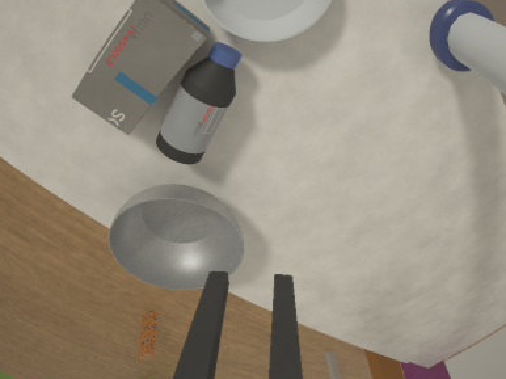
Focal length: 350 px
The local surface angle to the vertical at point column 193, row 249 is 48°.
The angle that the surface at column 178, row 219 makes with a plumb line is 90°.
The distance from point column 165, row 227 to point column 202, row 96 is 23.6 cm.
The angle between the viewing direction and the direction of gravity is 39°.
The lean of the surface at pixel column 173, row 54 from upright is 90°.
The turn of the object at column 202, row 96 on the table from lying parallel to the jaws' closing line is 60°.
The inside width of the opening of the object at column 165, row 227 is 17.2 cm.
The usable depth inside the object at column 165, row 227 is 6.1 cm.
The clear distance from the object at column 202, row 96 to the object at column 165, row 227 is 3.7 cm.
